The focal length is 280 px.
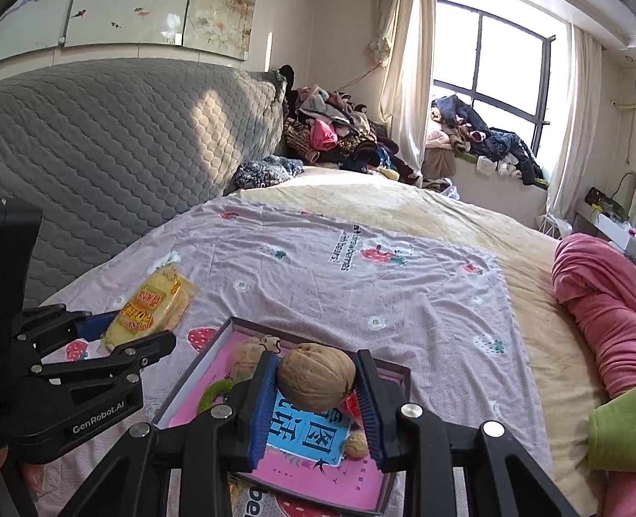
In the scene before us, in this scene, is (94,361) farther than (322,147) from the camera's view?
No

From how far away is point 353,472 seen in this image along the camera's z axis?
0.860 ft

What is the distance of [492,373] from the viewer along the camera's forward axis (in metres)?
0.398

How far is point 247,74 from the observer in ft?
4.316

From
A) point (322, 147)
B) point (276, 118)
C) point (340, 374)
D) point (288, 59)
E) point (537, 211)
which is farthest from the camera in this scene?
point (537, 211)

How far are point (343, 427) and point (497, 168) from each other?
2.718m

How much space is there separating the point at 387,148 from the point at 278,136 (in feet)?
2.862

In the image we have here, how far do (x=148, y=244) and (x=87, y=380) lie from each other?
635 mm

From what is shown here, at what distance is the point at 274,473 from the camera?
0.255m

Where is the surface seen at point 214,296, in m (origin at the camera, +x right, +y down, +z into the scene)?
(-0.203, 0.071, 0.516)

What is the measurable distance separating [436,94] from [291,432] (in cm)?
331.5

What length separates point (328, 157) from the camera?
1.699 meters

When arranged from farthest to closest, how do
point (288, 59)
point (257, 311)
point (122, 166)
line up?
point (288, 59) > point (122, 166) > point (257, 311)

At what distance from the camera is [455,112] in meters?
2.271

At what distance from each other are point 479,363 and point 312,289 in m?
0.356

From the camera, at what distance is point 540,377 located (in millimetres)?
388

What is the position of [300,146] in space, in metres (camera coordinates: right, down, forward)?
(-0.106, -0.686, 1.607)

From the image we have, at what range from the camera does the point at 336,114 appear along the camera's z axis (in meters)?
1.725

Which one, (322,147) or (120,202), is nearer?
(120,202)

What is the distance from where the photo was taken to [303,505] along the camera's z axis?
0.222m

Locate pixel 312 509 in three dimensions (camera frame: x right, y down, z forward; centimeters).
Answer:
(-0.7, 28.1, 21.9)

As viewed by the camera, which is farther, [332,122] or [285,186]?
[332,122]

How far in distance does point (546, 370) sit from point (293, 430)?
526 millimetres
